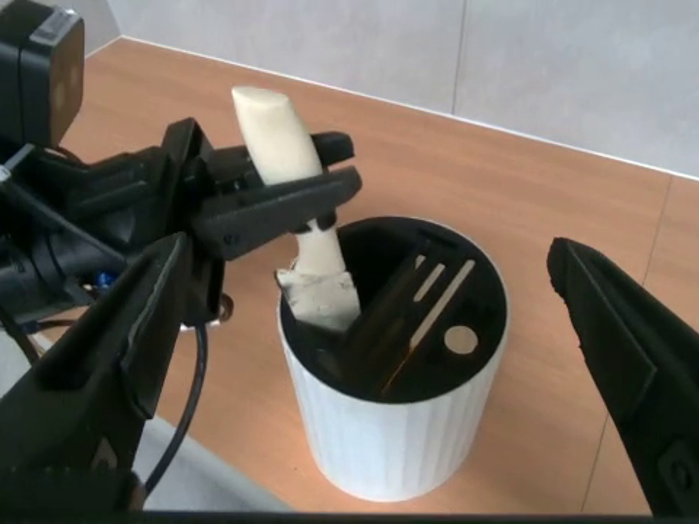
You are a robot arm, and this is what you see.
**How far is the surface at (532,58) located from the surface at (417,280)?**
about 17.3 inches

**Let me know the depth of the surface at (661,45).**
about 20.8 inches

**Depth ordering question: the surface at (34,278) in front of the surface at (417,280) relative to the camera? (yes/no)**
yes

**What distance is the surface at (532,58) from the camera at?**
about 24.1 inches

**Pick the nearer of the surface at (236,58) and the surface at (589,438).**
the surface at (589,438)

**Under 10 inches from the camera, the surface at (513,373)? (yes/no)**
no

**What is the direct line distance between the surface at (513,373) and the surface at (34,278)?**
about 16.6 inches

